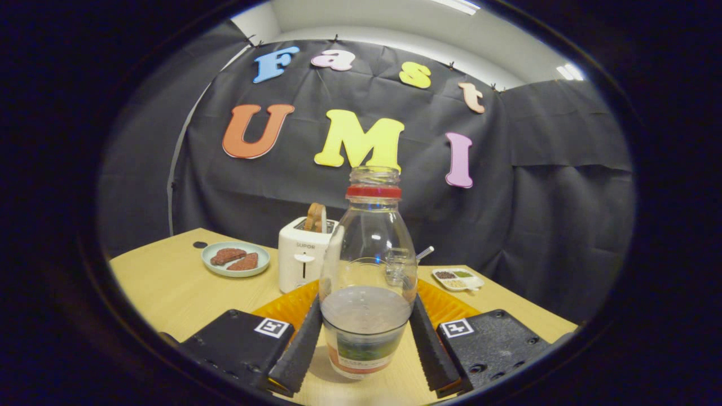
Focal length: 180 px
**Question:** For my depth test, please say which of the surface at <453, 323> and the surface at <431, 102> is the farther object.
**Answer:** the surface at <431, 102>

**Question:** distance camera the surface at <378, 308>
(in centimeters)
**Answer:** 8.9 centimeters

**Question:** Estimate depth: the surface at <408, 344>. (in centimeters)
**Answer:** 22.6 centimeters

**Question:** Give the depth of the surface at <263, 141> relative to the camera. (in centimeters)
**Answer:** 62.2 centimeters

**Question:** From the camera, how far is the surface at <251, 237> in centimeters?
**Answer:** 62.8 centimeters

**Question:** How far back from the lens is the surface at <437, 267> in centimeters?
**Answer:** 64.1 centimeters

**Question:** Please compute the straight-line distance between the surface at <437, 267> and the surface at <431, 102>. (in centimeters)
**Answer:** 87.4 centimeters

